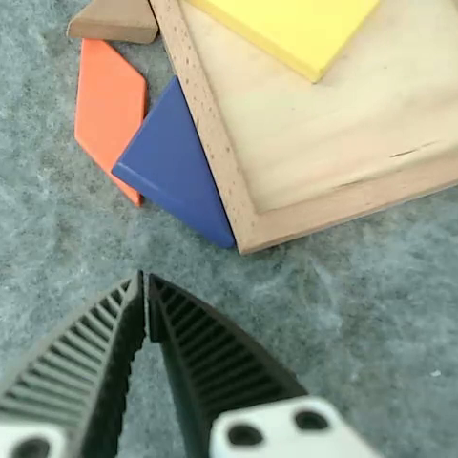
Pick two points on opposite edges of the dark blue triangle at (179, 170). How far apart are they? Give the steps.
Physical size ≈ 2.4 cm
Edge pixels: (132, 187), (206, 161)
Apparent size = √((206 − 132)² + (187 − 161)²) = 78 px
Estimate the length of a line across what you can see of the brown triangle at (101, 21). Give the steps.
Physical size ≈ 2.9 cm
Edge pixels: (71, 21), (156, 21)
Apparent size = 156 − 71 = 85 px
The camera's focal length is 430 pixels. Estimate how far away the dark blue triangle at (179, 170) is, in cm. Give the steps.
Depth = focal length × physical size ÷ apparent size = 430 × 2.4 ÷ 78 = 13.2 cm
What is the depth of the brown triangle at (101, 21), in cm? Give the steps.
Depth = focal length × physical size ÷ apparent size = 430 × 2.9 ÷ 85 = 14.7 cm
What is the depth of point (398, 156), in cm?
13.7
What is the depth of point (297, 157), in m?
0.138
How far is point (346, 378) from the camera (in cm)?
13.1
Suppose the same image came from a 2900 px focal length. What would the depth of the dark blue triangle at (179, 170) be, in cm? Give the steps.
Depth = focal length × physical size ÷ apparent size = 2900 × 2.4 ÷ 78 = 89.2 cm
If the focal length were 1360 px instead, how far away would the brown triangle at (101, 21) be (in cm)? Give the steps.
Depth = focal length × physical size ÷ apparent size = 1360 × 2.9 ÷ 85 = 46.4 cm
